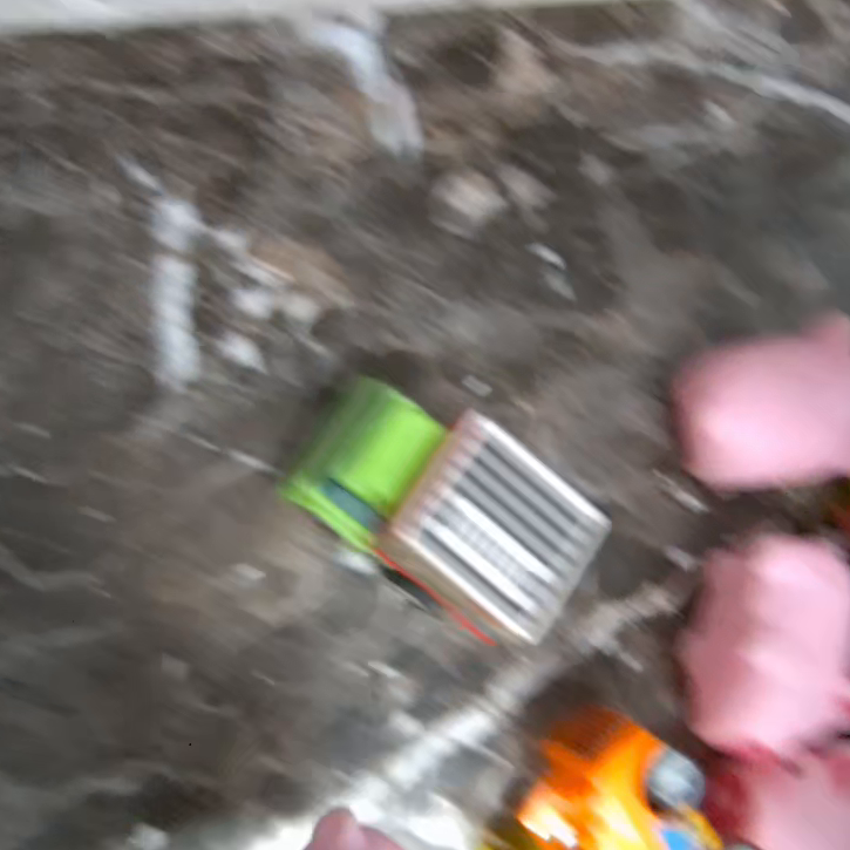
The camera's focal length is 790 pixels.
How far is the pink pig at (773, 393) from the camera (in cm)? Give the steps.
Real span ≈ 3.1 cm
Endpoints: (761, 339), (795, 484)
Span in the image = √((795 − 761)² + (484 − 339)²) = 149 px
Depth = focal length × real span / span in the image = 790 × 3.1 / 149 = 16.4 cm
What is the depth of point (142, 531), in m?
0.160
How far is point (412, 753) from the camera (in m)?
0.167
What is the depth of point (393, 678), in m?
0.168
